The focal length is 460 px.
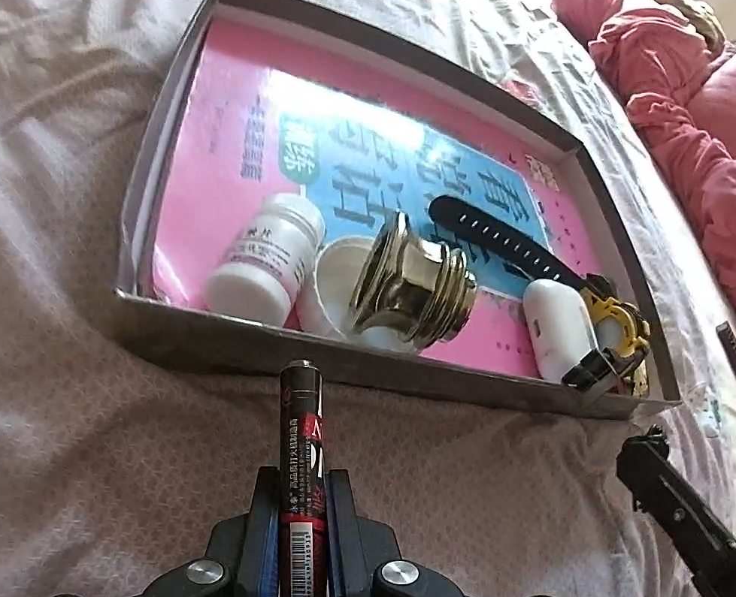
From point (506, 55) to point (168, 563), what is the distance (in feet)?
1.873

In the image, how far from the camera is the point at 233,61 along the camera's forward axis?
221 millimetres

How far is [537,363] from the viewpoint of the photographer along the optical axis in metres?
0.216

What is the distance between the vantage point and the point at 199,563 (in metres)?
0.072

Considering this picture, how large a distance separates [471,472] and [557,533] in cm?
6.6

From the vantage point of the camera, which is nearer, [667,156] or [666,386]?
[666,386]

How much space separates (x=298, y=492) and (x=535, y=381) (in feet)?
0.352

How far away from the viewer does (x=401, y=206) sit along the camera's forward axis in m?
0.223

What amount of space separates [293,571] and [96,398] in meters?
0.071

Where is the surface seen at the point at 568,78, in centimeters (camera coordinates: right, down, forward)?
(30.7, -33.6, 59.8)

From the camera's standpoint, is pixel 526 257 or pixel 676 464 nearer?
pixel 526 257

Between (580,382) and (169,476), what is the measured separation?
152 mm

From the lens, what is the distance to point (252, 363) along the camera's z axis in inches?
5.43

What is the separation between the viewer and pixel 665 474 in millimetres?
150

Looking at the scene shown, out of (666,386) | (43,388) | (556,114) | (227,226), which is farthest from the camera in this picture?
(556,114)

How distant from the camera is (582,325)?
0.730ft

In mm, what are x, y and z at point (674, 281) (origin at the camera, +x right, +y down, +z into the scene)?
(337, -30, 430)

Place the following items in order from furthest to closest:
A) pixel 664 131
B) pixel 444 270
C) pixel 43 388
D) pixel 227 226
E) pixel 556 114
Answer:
1. pixel 664 131
2. pixel 556 114
3. pixel 227 226
4. pixel 444 270
5. pixel 43 388

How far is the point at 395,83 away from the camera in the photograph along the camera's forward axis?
290 mm

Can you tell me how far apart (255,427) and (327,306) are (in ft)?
0.151

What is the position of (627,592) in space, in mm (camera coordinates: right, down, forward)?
(155, 156, 195)

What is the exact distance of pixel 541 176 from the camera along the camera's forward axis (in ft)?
1.101

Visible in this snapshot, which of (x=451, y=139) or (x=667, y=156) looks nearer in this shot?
(x=451, y=139)
